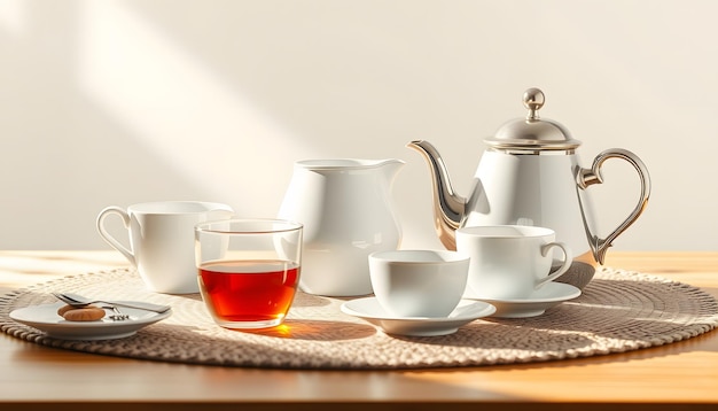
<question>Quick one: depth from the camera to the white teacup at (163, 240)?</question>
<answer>I'd estimate 55.2 inches.</answer>
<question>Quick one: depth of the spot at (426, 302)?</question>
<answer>I'd estimate 48.4 inches.</answer>
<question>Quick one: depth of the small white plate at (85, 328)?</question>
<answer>I'd estimate 47.4 inches.</answer>
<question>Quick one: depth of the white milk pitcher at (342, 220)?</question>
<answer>I'd estimate 55.2 inches.</answer>
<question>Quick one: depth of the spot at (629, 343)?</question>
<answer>I'd estimate 47.4 inches.</answer>
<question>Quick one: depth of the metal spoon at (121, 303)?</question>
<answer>I'd estimate 50.9 inches.</answer>
